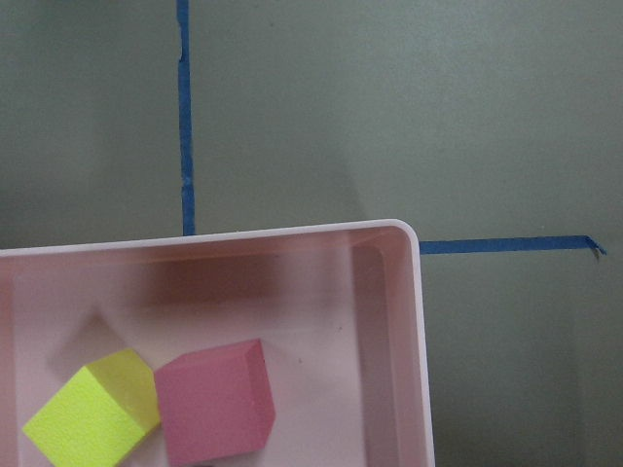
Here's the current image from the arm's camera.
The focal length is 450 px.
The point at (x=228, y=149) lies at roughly 0.365 m from the camera.
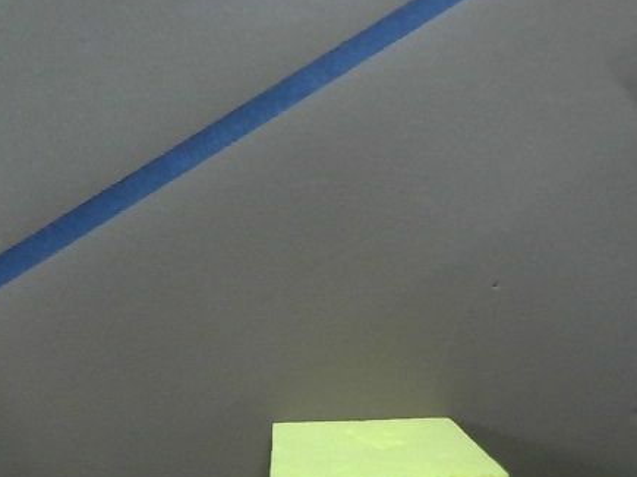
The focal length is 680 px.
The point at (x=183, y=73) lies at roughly 0.201 m from the camera.
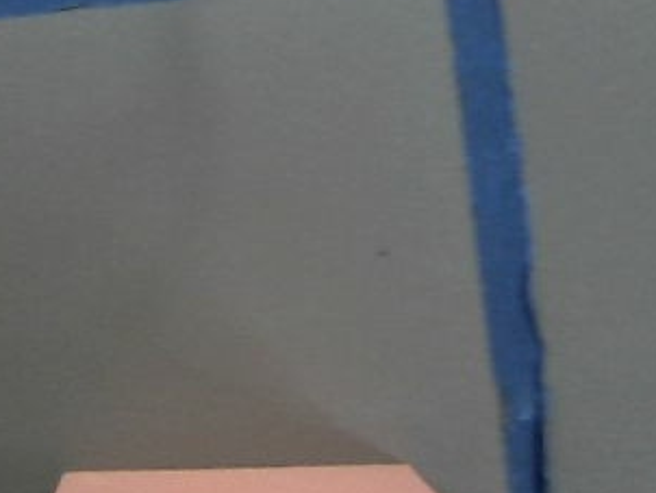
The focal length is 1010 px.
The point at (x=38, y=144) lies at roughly 0.171 m from the camera.
